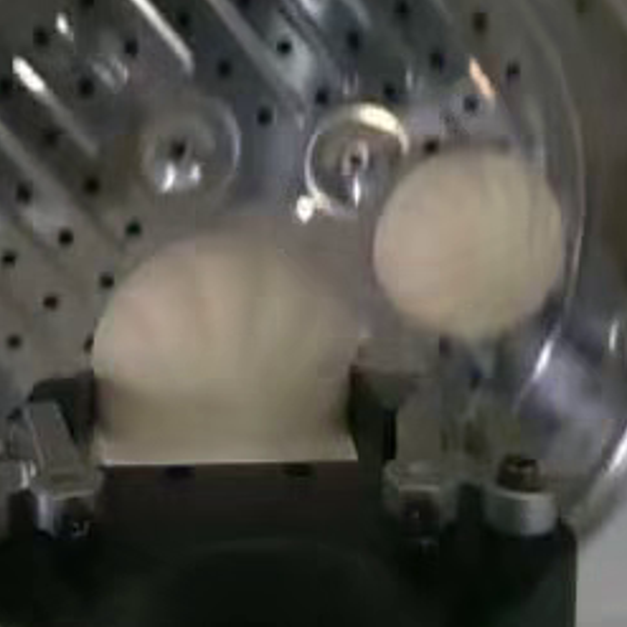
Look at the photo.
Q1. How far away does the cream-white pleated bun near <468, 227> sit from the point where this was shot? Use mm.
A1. 322

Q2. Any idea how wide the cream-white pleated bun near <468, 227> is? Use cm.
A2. 7.3

